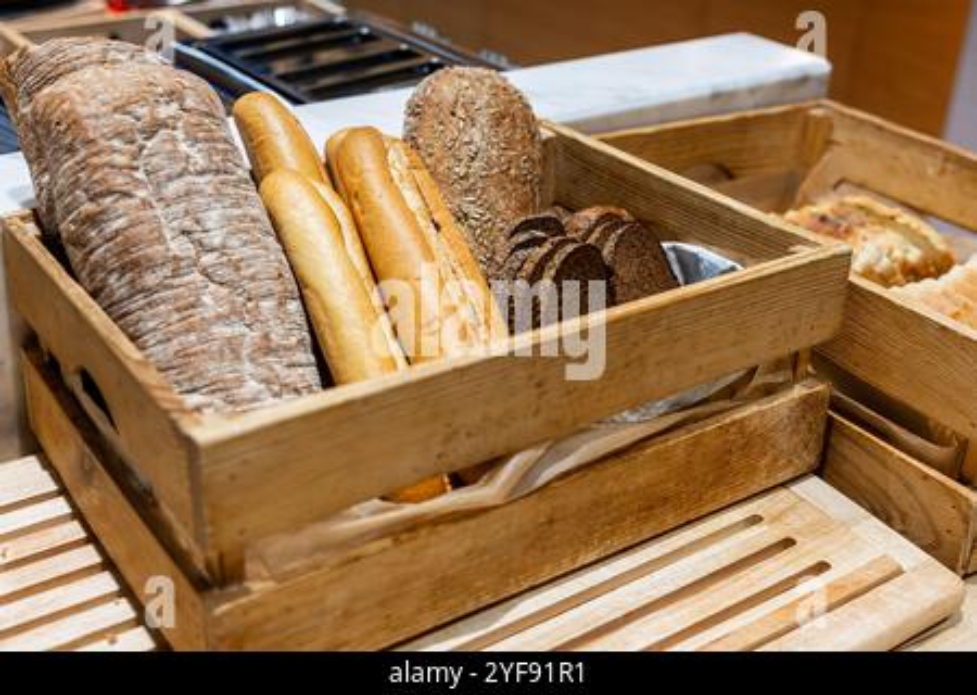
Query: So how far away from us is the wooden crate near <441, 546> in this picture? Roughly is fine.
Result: Close to 1.18 meters.
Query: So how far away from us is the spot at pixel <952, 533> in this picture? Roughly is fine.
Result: Close to 1.31 meters.
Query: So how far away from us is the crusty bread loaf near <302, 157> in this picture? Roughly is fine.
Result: Close to 1.32 meters.
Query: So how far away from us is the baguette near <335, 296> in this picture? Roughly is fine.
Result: Close to 1.22 meters.
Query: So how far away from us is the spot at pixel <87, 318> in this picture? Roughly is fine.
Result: Close to 1.17 meters.
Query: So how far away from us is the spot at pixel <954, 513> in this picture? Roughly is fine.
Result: Close to 1.30 meters.
